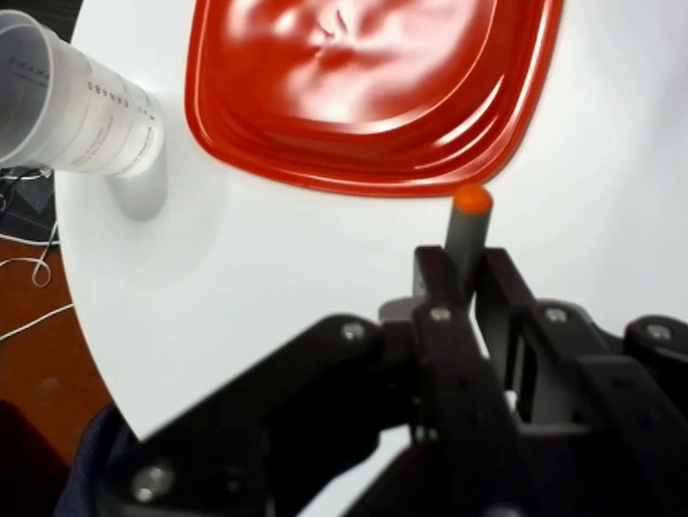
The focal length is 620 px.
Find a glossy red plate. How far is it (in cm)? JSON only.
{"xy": [378, 17], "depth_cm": 36.7}
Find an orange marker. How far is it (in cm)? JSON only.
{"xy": [472, 204], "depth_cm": 15.4}
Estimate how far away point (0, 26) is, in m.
0.371
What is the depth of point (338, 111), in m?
0.370
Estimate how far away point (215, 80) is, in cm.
41.0
